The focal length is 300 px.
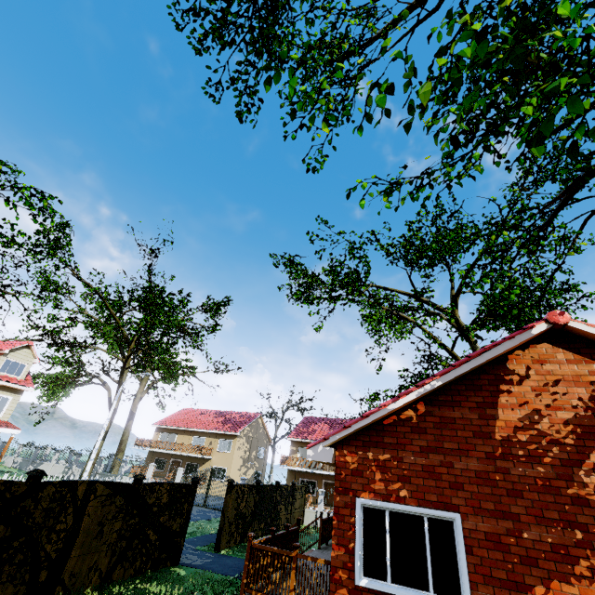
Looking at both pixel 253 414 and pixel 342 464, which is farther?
pixel 253 414

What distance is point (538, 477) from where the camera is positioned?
5711 mm

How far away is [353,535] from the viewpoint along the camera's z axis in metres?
6.17

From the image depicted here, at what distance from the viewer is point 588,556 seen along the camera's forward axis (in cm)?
502

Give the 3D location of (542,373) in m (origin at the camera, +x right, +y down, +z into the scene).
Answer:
(5.39, 1.67, 6.55)

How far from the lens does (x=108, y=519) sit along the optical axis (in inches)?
321

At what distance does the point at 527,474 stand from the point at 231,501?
12.3 metres

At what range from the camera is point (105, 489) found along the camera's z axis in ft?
26.7

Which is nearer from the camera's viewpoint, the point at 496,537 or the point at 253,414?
the point at 496,537

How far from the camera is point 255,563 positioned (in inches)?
258

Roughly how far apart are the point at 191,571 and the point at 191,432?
32598 mm

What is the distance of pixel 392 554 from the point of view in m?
5.84

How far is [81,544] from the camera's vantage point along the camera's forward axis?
7.48 metres

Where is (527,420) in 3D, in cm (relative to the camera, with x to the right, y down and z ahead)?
(480, 257, 621)

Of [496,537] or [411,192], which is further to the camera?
[411,192]

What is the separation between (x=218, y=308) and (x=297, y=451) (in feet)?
63.3

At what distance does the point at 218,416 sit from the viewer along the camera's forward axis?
1683 inches

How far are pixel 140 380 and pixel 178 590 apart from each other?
40.7 metres

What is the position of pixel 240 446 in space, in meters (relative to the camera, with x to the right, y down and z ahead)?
(-7.22, 18.84, 37.56)

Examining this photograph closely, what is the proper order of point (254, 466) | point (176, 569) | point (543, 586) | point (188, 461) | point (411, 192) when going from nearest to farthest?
point (543, 586)
point (411, 192)
point (176, 569)
point (188, 461)
point (254, 466)

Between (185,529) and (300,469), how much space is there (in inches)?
860

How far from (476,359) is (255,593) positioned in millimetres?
6961

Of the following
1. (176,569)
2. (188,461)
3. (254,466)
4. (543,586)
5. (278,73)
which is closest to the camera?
(278,73)
